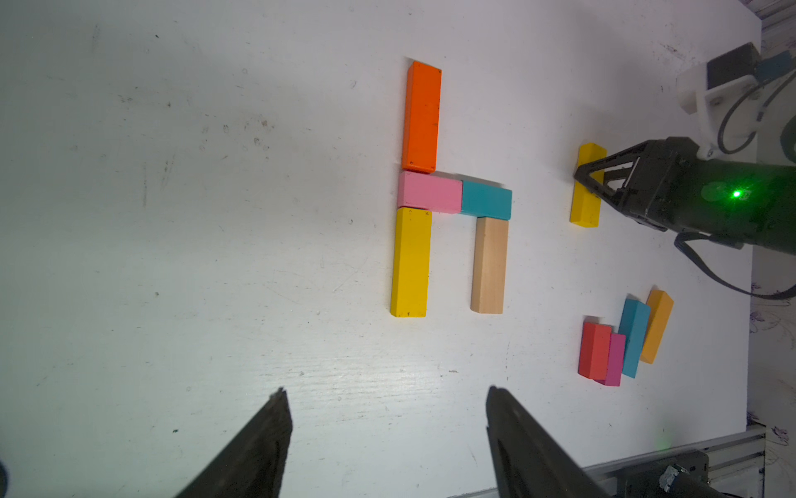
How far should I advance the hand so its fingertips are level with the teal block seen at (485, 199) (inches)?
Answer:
7.7 inches
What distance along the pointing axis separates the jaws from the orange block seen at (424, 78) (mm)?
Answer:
222 millimetres
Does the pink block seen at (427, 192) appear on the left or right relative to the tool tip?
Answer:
right
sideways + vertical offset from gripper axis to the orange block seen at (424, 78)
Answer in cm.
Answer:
right 2.7 centimetres, up 10.0 centimetres
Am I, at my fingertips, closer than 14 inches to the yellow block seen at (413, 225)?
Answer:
yes
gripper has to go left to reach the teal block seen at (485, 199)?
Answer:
no
